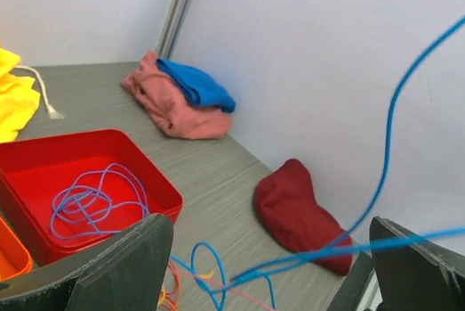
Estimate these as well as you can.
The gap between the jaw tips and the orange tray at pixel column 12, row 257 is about 36.9 cm.
